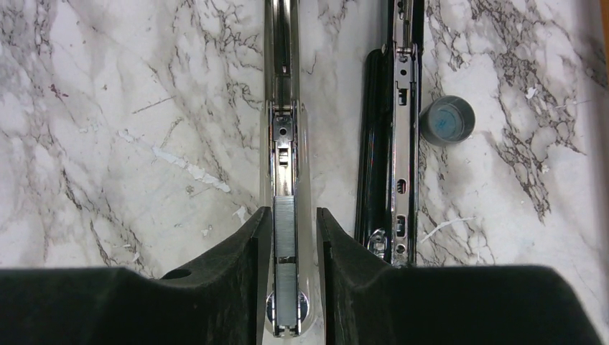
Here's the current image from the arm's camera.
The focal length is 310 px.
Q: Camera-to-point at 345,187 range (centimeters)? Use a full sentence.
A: The point at 345,187 appears at a camera distance of 21.5 cm.
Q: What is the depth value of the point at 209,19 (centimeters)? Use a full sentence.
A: The estimated depth of the point at 209,19 from the camera is 22.1 cm.
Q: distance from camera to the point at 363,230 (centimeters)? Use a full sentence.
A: The camera is separated from the point at 363,230 by 20.5 cm.
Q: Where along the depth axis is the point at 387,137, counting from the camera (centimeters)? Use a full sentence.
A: In this image, the depth of the point at 387,137 is roughly 19.5 cm.
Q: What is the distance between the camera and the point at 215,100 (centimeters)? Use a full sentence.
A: Along the camera's viewing axis, the point at 215,100 is 21.7 cm out.
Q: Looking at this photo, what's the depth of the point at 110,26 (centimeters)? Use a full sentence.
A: From the lens, the point at 110,26 is about 21.9 cm away.
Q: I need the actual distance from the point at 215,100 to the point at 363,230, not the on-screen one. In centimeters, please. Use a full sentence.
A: Measured point to point, the point at 215,100 and the point at 363,230 are 13.4 cm apart.
